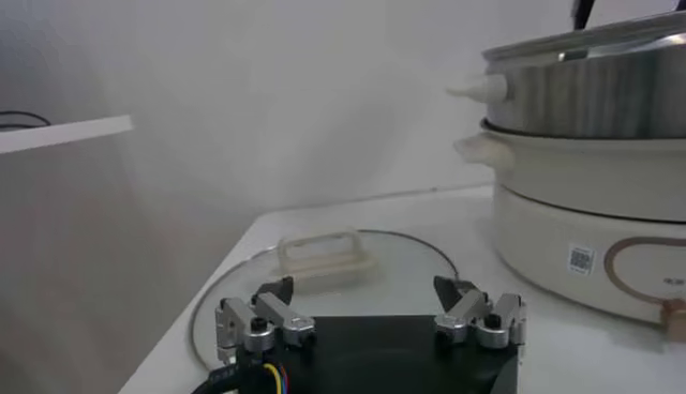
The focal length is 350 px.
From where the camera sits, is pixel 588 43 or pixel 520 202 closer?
pixel 588 43

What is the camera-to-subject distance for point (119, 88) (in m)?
0.613

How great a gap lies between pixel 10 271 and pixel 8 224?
4.51 inches

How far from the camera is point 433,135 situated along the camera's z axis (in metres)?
0.619

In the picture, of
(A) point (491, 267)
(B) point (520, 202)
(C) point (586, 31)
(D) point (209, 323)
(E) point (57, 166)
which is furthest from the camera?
(E) point (57, 166)

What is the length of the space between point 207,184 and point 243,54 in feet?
0.810

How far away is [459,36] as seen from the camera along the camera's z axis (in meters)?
0.565

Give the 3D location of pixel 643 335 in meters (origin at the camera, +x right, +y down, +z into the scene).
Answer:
(0.224, 0.102, 0.263)

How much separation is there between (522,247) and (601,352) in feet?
0.340

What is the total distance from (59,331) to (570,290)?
3.313 ft

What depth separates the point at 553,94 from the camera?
0.263 m

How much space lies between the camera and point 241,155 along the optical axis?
645mm

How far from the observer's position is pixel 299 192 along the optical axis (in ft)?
2.181

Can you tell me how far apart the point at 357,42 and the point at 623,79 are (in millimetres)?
426

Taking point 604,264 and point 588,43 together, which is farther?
point 604,264

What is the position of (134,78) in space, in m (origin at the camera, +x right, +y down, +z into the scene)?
(-0.368, -0.211, 0.606)

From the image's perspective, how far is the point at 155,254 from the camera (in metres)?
0.720

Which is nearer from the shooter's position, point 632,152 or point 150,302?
point 632,152

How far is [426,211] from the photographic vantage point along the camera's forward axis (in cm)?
56.5

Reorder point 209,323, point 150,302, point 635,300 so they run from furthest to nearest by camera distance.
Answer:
point 150,302 > point 209,323 > point 635,300

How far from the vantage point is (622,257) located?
0.258m

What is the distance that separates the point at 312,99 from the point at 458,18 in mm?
267

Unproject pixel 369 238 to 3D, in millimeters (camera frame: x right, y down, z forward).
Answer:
(32, 53, 494)
